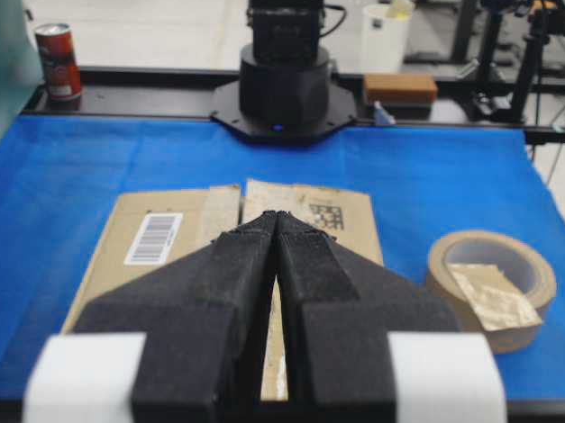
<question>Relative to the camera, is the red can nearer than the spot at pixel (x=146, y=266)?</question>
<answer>No.</answer>
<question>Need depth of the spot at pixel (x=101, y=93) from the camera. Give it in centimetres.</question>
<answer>90.4 cm.</answer>
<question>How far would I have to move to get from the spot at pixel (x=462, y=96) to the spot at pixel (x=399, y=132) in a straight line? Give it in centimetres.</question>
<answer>17.7 cm.</answer>
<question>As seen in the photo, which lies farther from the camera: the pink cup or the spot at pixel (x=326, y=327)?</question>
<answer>No pink cup in this image.</answer>
